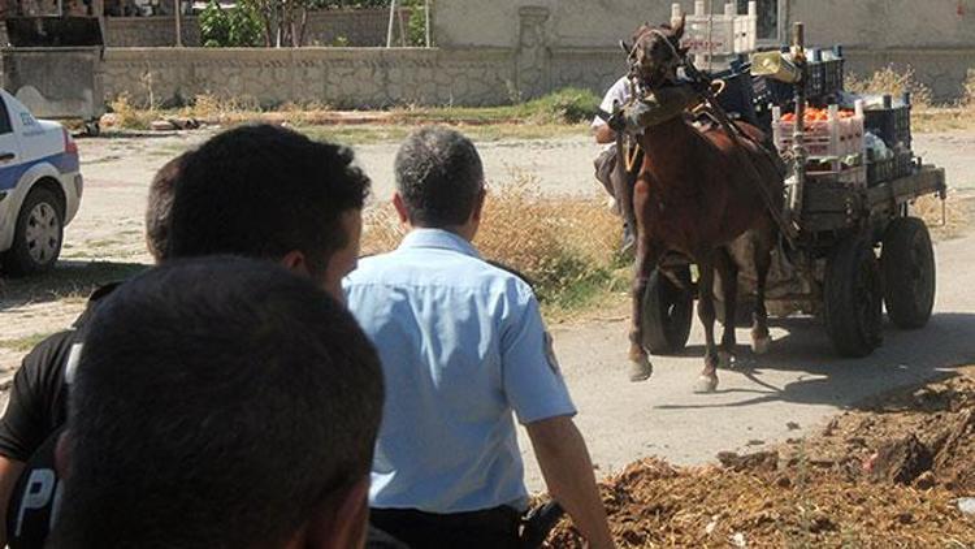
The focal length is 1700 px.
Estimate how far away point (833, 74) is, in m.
12.281
